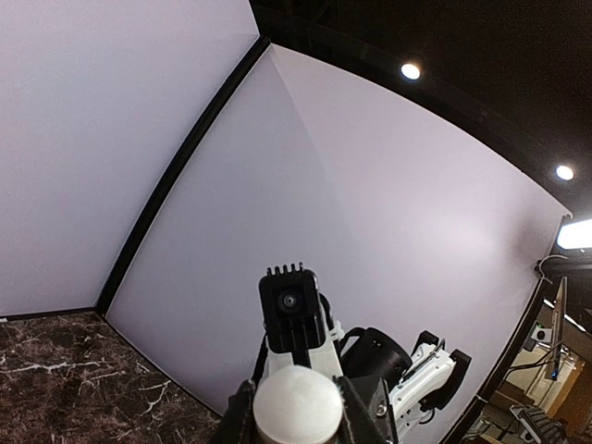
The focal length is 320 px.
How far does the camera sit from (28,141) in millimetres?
407

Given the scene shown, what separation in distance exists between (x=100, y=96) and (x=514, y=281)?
102.8cm

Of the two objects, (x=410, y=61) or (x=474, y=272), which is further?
(x=410, y=61)

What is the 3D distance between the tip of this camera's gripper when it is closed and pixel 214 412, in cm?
74.4

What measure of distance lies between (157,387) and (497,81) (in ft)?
8.677

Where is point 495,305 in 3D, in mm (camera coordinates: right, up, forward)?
(515, -204, 657)

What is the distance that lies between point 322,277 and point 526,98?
2220mm

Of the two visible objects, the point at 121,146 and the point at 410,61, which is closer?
the point at 121,146

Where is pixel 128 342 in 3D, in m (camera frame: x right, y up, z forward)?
(-0.426, -0.317, 0.733)

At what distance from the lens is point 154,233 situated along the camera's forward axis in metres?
0.846

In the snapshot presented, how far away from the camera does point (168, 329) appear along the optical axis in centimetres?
79.0

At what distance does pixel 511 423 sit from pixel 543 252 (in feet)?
1.521

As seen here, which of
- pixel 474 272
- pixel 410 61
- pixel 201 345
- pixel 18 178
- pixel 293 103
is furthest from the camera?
pixel 410 61

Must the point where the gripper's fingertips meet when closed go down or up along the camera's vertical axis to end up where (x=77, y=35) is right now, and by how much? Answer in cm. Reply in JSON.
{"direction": "up", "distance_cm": 36.8}

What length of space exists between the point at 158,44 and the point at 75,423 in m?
0.747

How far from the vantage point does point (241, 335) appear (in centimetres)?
75.3

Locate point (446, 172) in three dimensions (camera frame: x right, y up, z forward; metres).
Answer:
(0.398, 0.128, 0.725)

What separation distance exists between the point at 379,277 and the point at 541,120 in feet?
7.261

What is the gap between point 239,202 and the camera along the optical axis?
0.812 m

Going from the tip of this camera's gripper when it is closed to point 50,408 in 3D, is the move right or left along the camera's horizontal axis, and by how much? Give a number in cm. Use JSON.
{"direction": "left", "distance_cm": 40.7}

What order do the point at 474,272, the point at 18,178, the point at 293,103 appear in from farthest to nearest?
1. the point at 293,103
2. the point at 474,272
3. the point at 18,178

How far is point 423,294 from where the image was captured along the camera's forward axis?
69.6 cm

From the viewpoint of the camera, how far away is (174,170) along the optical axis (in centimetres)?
84.0

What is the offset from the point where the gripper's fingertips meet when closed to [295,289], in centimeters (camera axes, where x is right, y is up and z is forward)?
(0.2, 1.3, 9.9)

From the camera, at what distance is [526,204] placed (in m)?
0.671

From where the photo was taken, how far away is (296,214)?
779 mm

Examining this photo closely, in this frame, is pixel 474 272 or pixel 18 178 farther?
pixel 474 272
